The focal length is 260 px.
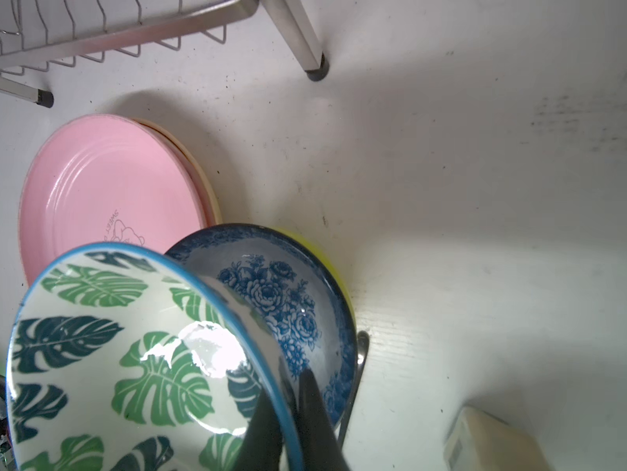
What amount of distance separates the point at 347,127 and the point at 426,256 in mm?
97

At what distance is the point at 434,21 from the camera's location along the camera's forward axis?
165 mm

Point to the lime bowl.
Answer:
[325,254]

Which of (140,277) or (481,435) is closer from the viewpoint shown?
(140,277)

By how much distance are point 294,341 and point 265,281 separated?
0.095 feet

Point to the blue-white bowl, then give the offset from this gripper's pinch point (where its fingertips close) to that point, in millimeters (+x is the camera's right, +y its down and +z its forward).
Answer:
[281, 301], offset (-5, -20, 29)

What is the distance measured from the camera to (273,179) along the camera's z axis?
203mm

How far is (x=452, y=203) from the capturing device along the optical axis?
174 mm

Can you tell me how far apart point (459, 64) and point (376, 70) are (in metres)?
0.048

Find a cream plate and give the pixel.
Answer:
(206,179)

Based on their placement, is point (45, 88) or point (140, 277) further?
point (45, 88)

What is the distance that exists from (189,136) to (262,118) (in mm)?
71

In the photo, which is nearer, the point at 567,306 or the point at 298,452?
the point at 298,452

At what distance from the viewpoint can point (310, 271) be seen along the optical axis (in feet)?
0.411

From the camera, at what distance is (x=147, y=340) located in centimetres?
12.2

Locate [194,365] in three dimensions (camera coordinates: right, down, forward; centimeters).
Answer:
(-5.8, 5.9, 12.4)

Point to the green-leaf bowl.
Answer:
(119, 346)

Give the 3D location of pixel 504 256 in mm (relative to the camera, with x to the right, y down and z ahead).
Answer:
(113, 12, 170)

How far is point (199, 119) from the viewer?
0.214 metres

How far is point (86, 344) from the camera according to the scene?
4.18 inches

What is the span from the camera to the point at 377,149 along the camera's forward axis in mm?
182
